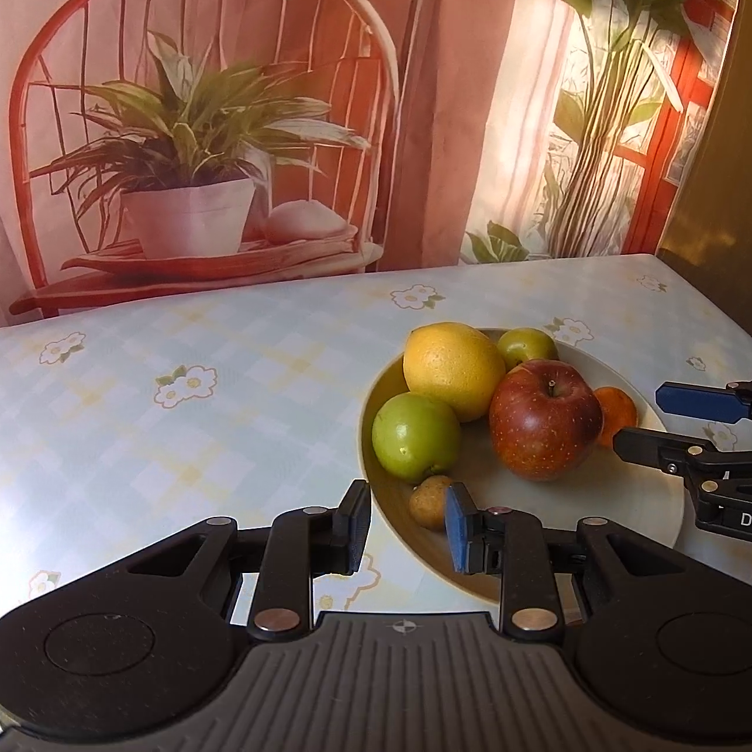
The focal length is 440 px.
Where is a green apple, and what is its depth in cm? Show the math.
Pixel: (415, 431)
Edge pixels: (373, 422), (458, 454)
Size in the image = sqrt((458 - 373)^2 + (454 - 422)^2) = 91 px
Physical size: about 4.5 cm
Distance = focal length * physical size / size in the image = 440 * 4.5 / 91 = 21.8 cm
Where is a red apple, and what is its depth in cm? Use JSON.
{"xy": [545, 415], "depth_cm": 20.0}
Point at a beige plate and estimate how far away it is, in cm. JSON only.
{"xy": [642, 499], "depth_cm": 22.9}
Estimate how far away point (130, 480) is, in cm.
21.1
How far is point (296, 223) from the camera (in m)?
0.432
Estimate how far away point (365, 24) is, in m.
0.302
